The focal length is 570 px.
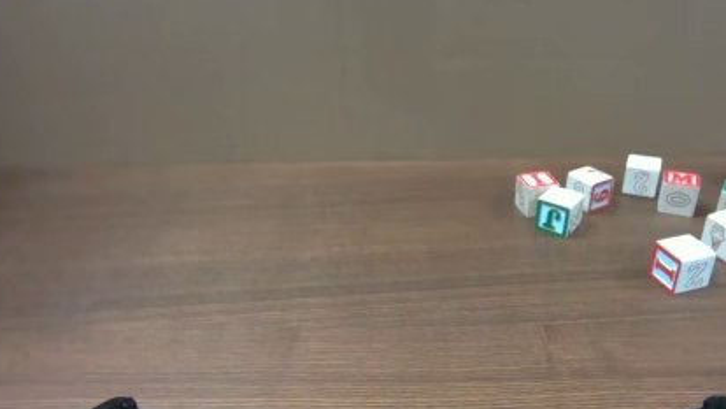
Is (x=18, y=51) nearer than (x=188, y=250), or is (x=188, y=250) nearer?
(x=188, y=250)

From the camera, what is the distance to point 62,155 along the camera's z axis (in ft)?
2.21

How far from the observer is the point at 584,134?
60.4 cm

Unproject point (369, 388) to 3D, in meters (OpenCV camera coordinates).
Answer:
(0.004, 0.109, 0.334)

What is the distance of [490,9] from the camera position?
0.55 metres

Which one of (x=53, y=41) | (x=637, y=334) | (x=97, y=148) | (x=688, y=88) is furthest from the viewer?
(x=97, y=148)

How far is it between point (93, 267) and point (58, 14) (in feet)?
0.91

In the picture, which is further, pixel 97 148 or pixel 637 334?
pixel 97 148

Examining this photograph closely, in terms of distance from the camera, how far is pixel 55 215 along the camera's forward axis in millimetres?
572

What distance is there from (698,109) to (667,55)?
74mm

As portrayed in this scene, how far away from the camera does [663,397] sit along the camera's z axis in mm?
305

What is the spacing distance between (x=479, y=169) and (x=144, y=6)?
0.37 meters

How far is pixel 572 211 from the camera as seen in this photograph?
1.505 feet

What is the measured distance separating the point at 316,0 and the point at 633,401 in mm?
450

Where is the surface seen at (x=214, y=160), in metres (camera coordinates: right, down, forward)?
(-0.163, -0.048, 0.658)

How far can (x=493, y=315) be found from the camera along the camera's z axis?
1.262 feet

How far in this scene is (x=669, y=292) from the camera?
0.39 metres

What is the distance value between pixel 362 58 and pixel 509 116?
0.17 metres

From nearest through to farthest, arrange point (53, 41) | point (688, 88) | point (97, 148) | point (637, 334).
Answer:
point (637, 334) → point (688, 88) → point (53, 41) → point (97, 148)

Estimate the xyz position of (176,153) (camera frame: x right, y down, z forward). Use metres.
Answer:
(-0.205, -0.056, 0.658)

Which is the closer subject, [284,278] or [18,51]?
[284,278]

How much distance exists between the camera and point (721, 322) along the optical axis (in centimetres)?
35.6

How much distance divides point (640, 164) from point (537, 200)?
12.6 cm
